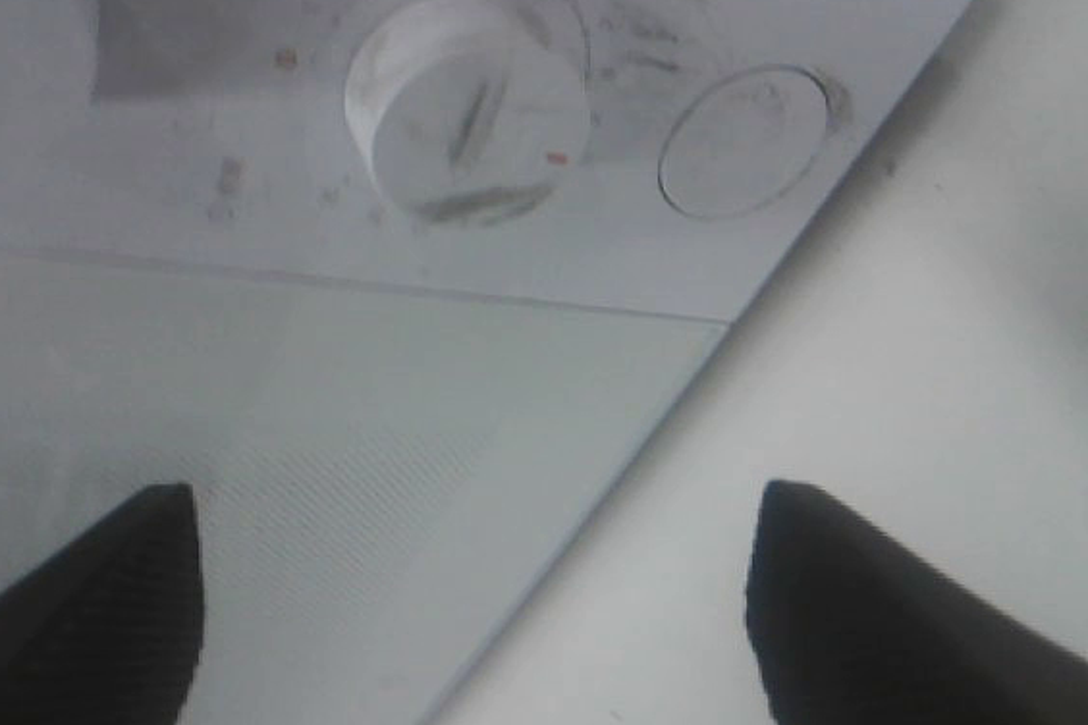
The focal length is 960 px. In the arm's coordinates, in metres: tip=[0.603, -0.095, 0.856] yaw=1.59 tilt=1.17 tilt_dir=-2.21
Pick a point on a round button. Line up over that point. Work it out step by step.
Round button: pixel (741, 141)
Going straight down, the gripper lands at: (1030, 553)
Gap right in the image ≈ -0.018 m
Gap up in the image ≈ 0.076 m
Image right, in the arm's axes = (cos(yaw), sin(yaw)) = (cos(1.59), sin(1.59)) = (-0.019, 1.000)
Image up, in the arm's axes = (-sin(yaw), cos(yaw)) = (-1.000, -0.019)
Move = gap right × image right + gap up × image up = -0.018 × (-0.019, 1.000) + 0.076 × (-1.000, -0.019) = (-0.076, -0.019) m
New position = tip + move = (0.603, -0.095) + (-0.076, -0.019) = (0.527, -0.114) m
Length of the move = √((-0.076)² + (-0.019)²) = 0.078 m
Lined up already (within 0.02 m)? 0.078 ≥ 0.02, so no
